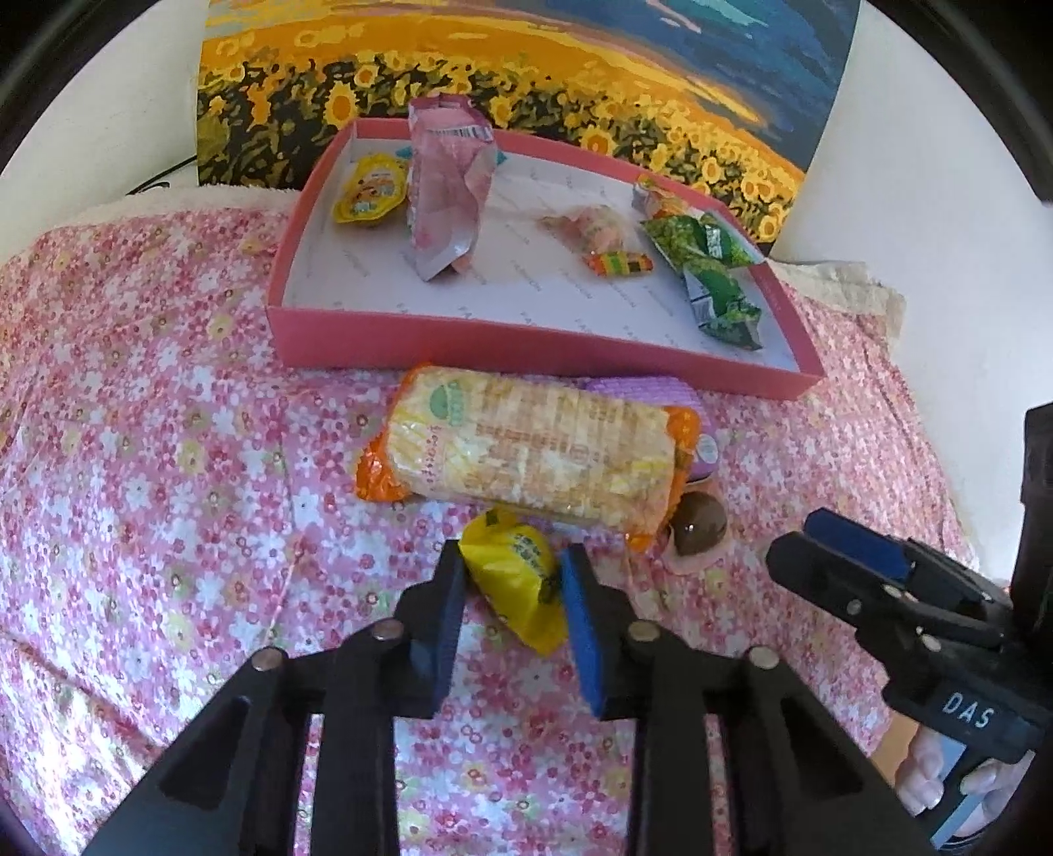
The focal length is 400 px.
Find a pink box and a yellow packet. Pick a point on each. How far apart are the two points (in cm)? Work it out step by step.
Pink box: at (360, 268), depth ≈ 15.5 cm
Yellow packet: at (510, 560), depth ≈ 10.9 cm
Offset across the image ≈ 12.7 cm
Depth offset = 15.5 - 10.9 = 4.6 cm
Distance = sqrt(offset across the image^2 + depth offset^2) = sqrt(12.7^2 + 4.6^2) = 13.5 cm
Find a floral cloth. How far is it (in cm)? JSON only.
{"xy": [184, 521], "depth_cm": 10.0}
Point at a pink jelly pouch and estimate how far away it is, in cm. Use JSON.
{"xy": [451, 137], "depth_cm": 10.7}
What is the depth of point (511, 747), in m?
0.098
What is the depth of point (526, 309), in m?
0.171
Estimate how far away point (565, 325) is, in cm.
17.3
